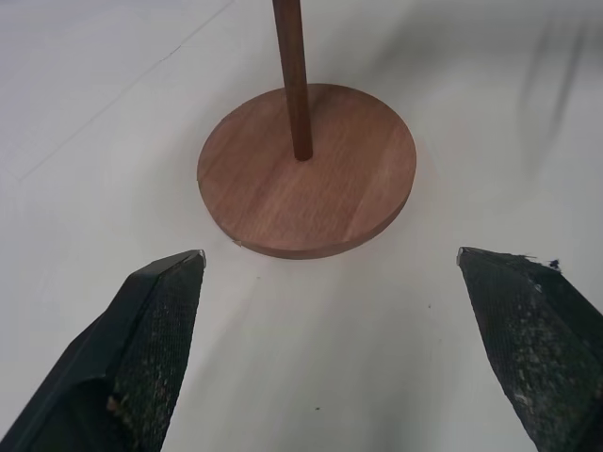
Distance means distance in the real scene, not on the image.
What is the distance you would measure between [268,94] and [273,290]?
144 millimetres

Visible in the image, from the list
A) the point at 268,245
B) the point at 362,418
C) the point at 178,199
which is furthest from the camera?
the point at 178,199

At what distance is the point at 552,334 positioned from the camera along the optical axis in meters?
0.07

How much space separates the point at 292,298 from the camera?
0.638 feet

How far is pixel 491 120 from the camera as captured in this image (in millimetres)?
247

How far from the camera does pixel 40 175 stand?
10.50 inches

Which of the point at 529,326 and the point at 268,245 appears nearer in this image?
the point at 529,326

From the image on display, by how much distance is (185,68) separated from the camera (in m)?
0.32

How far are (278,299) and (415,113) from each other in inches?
6.54

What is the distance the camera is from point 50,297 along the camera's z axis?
208 mm

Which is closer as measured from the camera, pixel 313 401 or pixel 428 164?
pixel 313 401

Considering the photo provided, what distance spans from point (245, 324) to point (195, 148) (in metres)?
0.14

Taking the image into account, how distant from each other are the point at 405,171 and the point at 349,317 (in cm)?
9.0

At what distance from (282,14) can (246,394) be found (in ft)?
0.56

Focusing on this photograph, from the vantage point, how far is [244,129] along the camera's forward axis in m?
0.24

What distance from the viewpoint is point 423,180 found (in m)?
0.23

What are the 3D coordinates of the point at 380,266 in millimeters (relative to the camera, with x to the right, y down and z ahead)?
(42, 21, 199)

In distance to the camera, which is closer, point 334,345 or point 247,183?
point 334,345

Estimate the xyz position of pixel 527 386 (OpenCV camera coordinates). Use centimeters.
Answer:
(4.5, 3.2, 7.3)

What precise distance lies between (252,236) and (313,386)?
8.1cm

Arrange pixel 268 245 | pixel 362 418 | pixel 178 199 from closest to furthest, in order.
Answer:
pixel 362 418
pixel 268 245
pixel 178 199

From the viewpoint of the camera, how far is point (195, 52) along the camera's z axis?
0.34m

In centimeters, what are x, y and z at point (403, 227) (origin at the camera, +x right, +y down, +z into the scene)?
(5.8, 0.0, 21.1)
